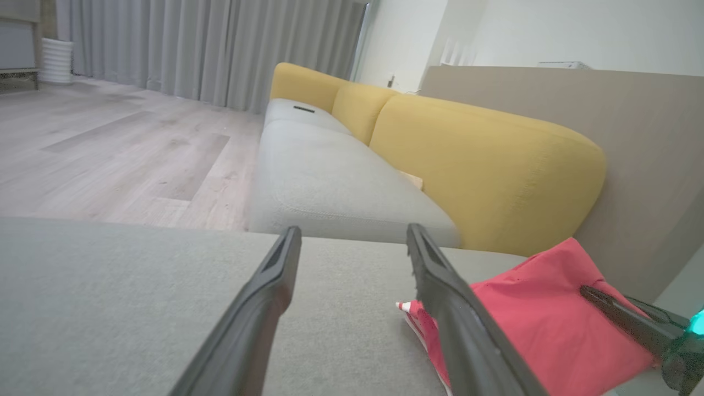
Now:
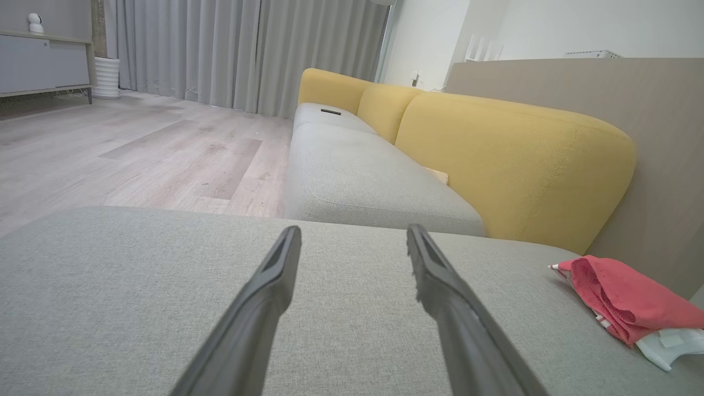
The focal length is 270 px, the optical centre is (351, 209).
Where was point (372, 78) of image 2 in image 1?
[347, 76]
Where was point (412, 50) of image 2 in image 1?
[388, 50]
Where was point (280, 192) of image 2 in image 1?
[247, 193]
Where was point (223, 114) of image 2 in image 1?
[188, 106]
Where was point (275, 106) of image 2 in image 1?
[245, 100]
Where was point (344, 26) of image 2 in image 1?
[319, 21]
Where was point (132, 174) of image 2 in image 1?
[78, 171]
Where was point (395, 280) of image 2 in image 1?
[369, 311]
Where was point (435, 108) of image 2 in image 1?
[411, 111]
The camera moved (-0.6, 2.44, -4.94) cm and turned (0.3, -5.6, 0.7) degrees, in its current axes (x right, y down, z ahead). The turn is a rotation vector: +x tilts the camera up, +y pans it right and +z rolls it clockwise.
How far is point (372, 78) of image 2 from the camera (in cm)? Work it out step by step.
In image 1: (347, 76)
Lens distortion: small
Without the rotation = (347, 76) rotated by (-0.3, 5.6, -0.7) degrees = (372, 77)
Parallax in y = 77 - 78 = -1 px, too small to triangulate
Estimated depth ≈ 360.8 cm
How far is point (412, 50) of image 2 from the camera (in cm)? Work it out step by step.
In image 1: (388, 50)
Lens distortion: small
Without the rotation = (388, 50) rotated by (-0.3, 5.6, -0.7) degrees = (413, 48)
Parallax in y = 48 - 50 = -2 px, too small to triangulate
Estimated depth ≈ 245.9 cm
